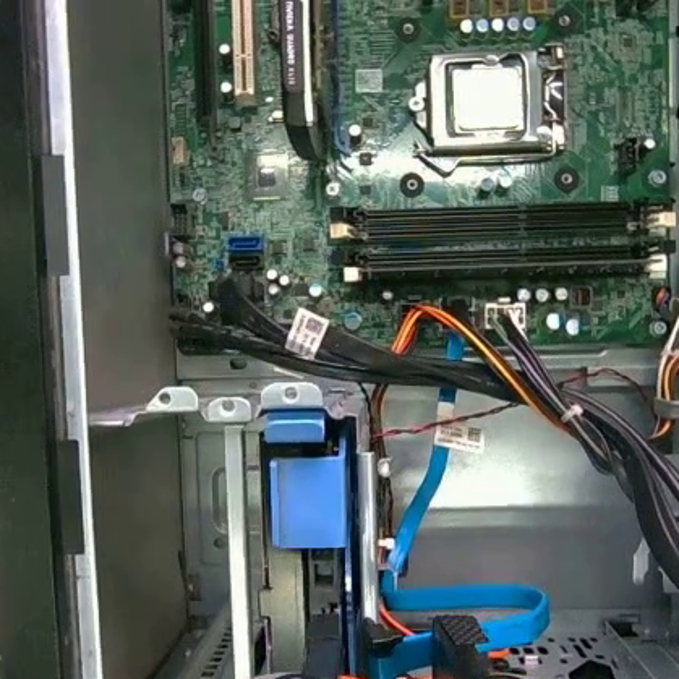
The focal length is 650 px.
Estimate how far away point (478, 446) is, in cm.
28.5
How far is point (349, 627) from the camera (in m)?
0.196
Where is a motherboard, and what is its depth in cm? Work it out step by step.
Location: (381, 154)
Endpoints: (170, 173), (670, 173)
Span in the image = 670 - 170 = 500 px
Physical span ≈ 24.4 cm
Depth = focal length × physical span / span in the image = 650 × 24.4 / 500 = 31.7 cm
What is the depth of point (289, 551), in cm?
18.9
